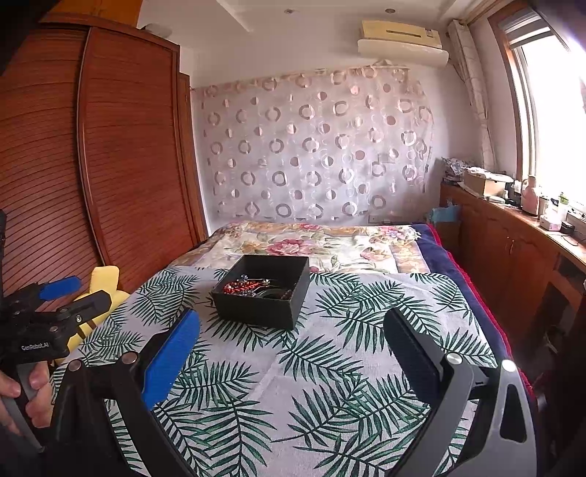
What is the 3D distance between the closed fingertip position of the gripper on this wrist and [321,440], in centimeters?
15.8

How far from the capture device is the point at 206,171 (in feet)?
7.262

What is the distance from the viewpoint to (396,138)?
1.731 m

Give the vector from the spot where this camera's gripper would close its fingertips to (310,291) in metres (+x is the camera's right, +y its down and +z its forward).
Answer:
(0.032, 0.042, 0.271)

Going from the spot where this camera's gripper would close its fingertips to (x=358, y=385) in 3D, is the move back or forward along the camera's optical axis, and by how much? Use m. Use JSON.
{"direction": "forward", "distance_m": 0.088}

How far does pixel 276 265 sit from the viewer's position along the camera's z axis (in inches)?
16.33

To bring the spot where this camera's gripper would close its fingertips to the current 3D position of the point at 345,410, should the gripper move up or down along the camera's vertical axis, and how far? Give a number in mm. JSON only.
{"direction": "down", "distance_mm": 136}

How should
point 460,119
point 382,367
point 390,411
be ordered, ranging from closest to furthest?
point 390,411 → point 382,367 → point 460,119

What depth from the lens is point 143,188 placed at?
0.959 meters

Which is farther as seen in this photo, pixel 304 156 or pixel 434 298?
pixel 304 156

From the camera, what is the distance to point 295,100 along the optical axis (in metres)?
1.780

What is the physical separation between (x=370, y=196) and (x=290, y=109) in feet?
3.689

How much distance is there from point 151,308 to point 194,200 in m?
1.204

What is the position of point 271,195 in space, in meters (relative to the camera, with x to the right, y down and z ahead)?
(-0.208, -0.522, 2.214)

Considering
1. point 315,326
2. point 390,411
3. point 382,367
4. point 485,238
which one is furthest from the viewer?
point 485,238

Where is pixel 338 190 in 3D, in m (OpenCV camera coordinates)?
(0.444, -0.542, 2.074)

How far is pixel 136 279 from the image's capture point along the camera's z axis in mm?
923

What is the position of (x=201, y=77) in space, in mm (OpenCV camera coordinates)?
(-991, -1849, 1781)

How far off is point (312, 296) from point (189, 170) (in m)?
1.344

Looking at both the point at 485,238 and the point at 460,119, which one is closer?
the point at 485,238

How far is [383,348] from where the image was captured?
0.856 feet

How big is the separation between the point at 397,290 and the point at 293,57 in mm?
2269

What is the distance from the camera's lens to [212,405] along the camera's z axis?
20.3cm

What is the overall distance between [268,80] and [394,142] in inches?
52.76

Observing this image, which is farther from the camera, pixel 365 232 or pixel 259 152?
pixel 259 152

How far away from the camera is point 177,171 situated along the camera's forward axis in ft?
3.992

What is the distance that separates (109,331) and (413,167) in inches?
90.32
